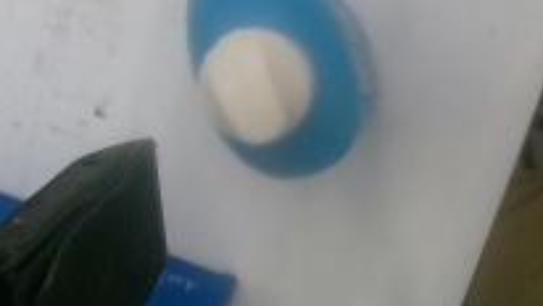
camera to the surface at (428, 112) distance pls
I'd estimate 338 mm.
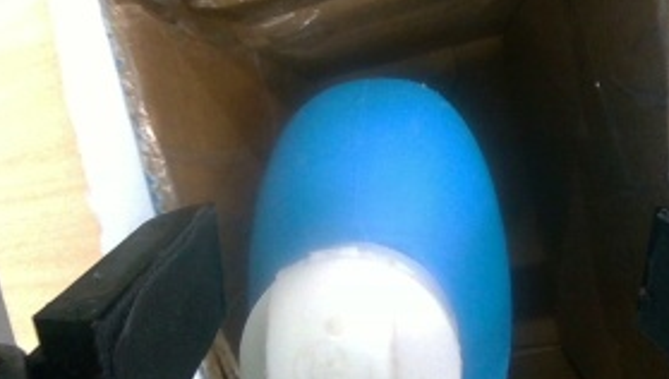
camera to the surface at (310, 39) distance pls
I'd estimate 179 mm.
